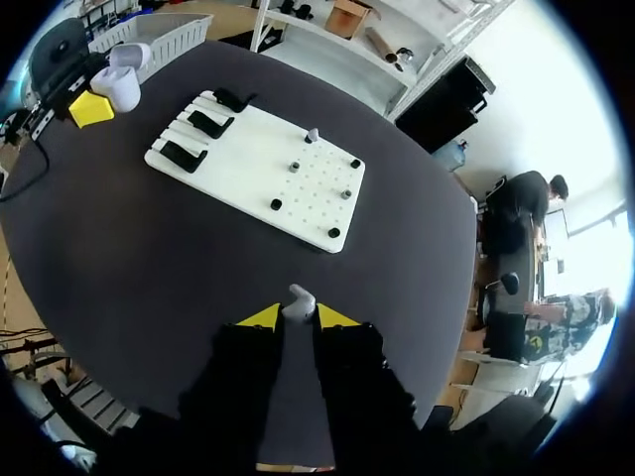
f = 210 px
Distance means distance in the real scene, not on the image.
point-to-point distance the point at 308,212–the point at 482,235: 220.0 centimetres
range to the point at 417,283: 30.5 centimetres
the point at 482,235 camera depth: 155.2 centimetres
the point at 195,376–the point at 417,283 distance: 34.9 centimetres
